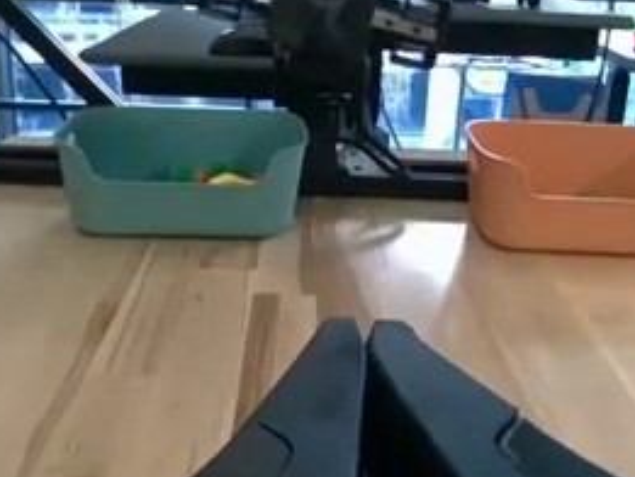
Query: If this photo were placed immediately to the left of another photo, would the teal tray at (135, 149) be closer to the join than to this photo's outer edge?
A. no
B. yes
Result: A
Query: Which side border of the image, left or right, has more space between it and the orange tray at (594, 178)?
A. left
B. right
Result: A
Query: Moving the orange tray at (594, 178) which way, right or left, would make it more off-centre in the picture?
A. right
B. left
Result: A
